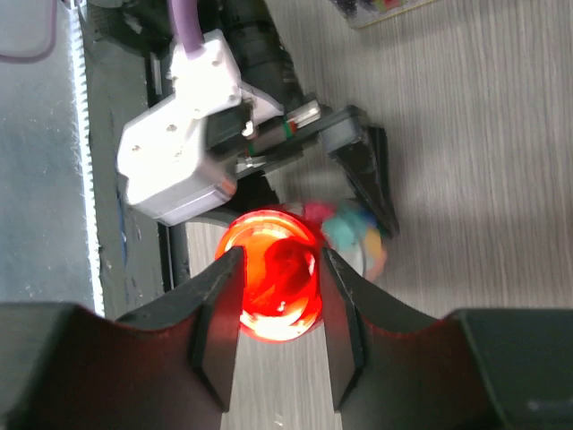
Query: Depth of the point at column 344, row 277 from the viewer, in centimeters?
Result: Roughly 10.8 cm
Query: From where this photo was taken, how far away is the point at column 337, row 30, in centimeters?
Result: Roughly 27.5 cm
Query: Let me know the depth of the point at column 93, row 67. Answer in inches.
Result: Roughly 16.5 in
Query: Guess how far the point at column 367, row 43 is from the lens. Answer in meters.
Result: Roughly 0.264 m
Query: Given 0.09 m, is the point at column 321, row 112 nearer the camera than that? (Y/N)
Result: N
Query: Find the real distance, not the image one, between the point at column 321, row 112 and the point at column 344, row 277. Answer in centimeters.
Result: Roughly 9.7 cm
